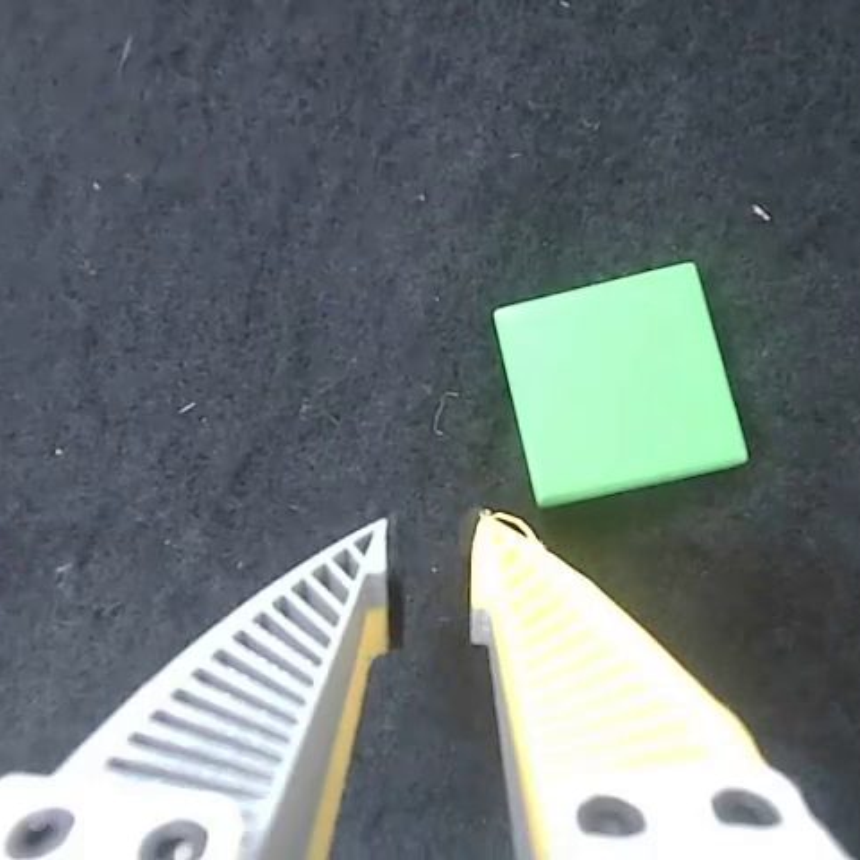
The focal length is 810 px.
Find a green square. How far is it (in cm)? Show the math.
Location: (622, 382)
Opposite edges: (515, 410), (722, 361)
Apparent size = √((722 - 515)² + (410 - 361)²) = 213 px
Real size ≈ 3.5 cm
Depth = focal length · real size / apparent size = 810 · 3.5 / 213 = 13.3 cm
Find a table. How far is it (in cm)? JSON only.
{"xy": [153, 251], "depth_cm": 16.2}
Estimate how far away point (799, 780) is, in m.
0.129
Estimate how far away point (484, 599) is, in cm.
11.5
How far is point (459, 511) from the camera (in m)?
0.144
